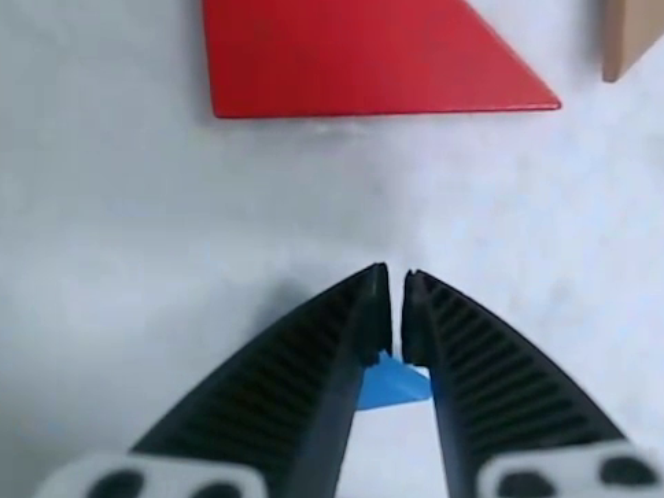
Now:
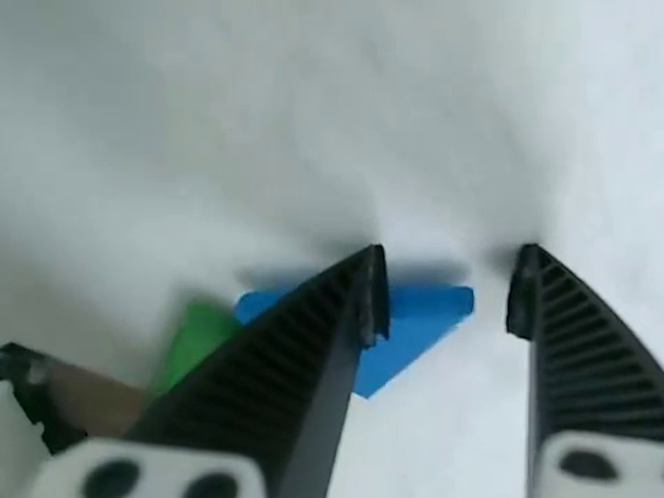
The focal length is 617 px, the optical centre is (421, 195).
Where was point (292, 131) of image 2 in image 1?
hidden
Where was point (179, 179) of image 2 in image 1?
hidden
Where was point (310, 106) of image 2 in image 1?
hidden
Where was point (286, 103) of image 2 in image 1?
hidden
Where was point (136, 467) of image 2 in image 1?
on the gripper
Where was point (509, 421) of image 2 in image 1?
out of view
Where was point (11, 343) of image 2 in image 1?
out of view
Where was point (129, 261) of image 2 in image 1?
hidden
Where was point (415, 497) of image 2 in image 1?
out of view
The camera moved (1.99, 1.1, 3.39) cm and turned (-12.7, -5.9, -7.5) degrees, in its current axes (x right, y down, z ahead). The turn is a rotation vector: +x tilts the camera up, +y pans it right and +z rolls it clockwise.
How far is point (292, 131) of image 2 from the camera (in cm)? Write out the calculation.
Match in image 1: hidden, so can't triangulate
Estimated depth ≈ 10.8 cm
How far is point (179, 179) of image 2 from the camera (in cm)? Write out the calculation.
Match in image 1: hidden, so can't triangulate
Estimated depth ≈ 11.4 cm
